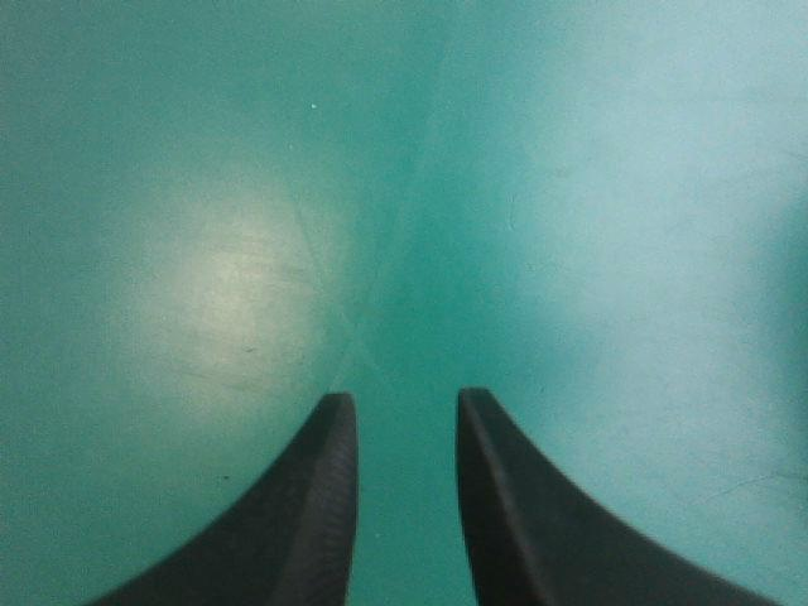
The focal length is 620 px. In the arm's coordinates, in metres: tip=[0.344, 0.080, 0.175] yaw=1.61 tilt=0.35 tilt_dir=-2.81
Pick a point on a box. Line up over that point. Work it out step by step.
Box: pixel (404, 400)
Where the gripper would land: (433, 354)
Error right in the image ~ -0.011 m
Error up in the image ~ -0.017 m
Image right, in the arm's axes = (cos(yaw), sin(yaw)) = (cos(1.61), sin(1.61)) = (-0.039, 0.999)
Image up, in the arm's axes = (-sin(yaw), cos(yaw)) = (-0.999, -0.039)
Move = error right * image right + error up * image up = -0.011 * (-0.039, 0.999) + (-0.017) * (-0.999, -0.039) = (0.017, -0.010) m
New position = tip + move = (0.344, 0.080) + (0.017, -0.010) = (0.361, 0.070) m
Length of the move = sqrt(0.017**2 + (-0.010)**2) = 0.01972 m
Lined up to begin with (within 0.02 m)? 0.01972 < 0.02, so yes
